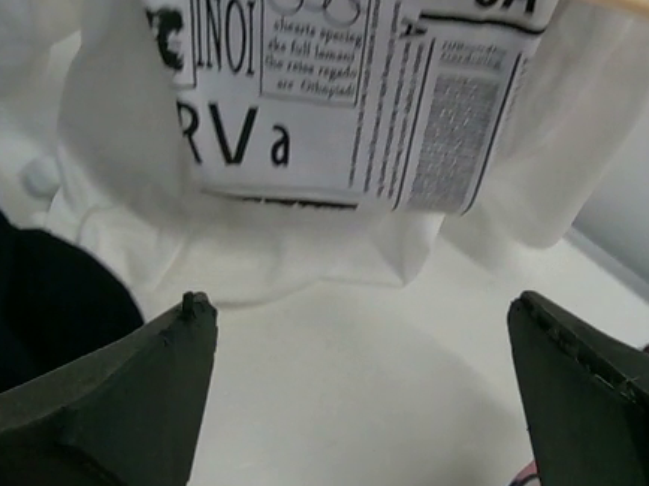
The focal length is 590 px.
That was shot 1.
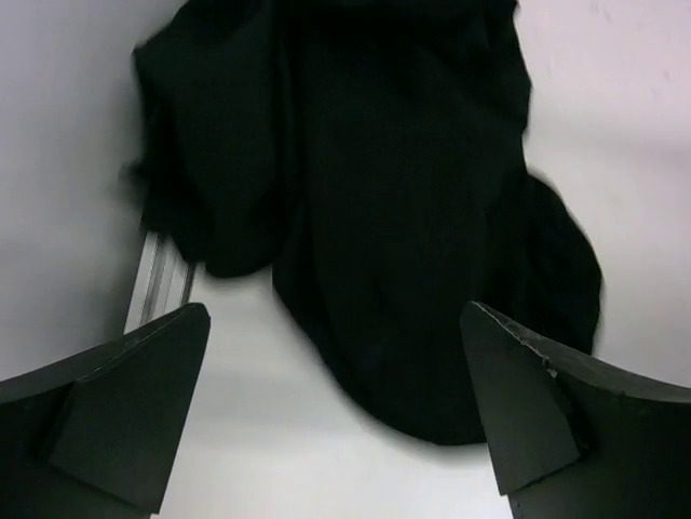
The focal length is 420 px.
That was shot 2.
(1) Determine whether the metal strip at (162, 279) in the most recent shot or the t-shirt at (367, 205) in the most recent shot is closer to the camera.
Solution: The t-shirt
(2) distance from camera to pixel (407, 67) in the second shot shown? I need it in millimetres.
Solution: Around 238 mm
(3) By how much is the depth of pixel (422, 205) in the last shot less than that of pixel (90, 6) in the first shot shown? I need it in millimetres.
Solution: 156 mm
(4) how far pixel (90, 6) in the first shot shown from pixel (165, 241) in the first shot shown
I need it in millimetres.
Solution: Around 176 mm
